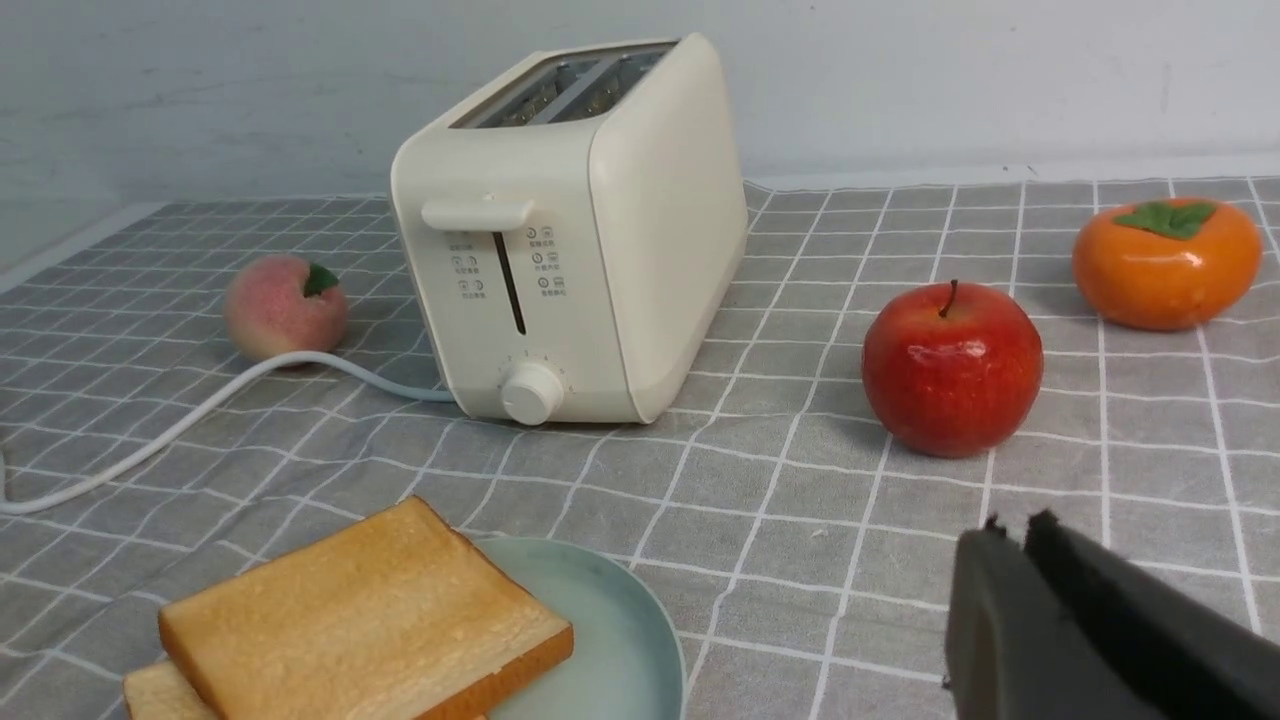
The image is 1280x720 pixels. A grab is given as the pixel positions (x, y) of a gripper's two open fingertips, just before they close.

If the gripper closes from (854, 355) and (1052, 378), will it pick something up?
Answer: Yes

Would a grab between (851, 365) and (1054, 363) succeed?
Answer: Yes

